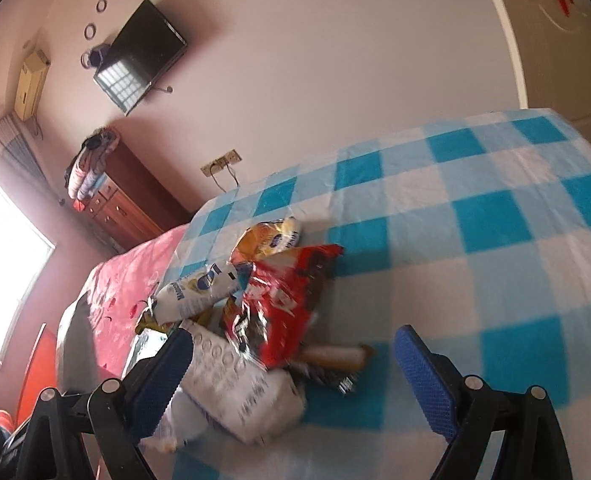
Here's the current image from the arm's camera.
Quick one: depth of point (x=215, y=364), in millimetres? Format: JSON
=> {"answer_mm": 171}
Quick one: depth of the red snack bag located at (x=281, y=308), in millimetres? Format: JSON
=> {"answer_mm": 161}
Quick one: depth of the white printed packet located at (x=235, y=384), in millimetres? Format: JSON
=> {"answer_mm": 152}
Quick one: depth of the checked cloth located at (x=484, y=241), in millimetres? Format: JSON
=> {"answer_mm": 148}
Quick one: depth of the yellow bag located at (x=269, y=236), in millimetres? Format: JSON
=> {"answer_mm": 263}
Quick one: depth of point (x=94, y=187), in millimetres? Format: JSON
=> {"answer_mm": 1633}
